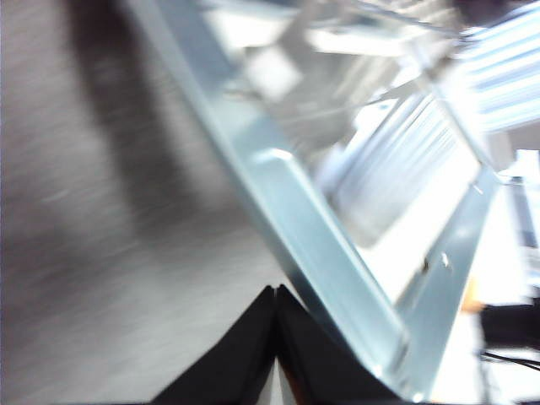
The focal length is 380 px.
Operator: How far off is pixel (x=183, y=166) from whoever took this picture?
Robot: approx. 0.174 m
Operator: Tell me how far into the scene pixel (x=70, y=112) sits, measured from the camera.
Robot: approx. 0.138 m
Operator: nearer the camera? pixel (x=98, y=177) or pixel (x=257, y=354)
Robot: pixel (x=257, y=354)
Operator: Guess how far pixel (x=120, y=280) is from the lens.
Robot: approx. 0.140 m
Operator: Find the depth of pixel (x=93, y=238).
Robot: approx. 0.136 m
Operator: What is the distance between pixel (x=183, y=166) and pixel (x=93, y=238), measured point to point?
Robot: approx. 0.053 m
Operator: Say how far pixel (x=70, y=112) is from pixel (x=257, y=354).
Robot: approx. 0.109 m
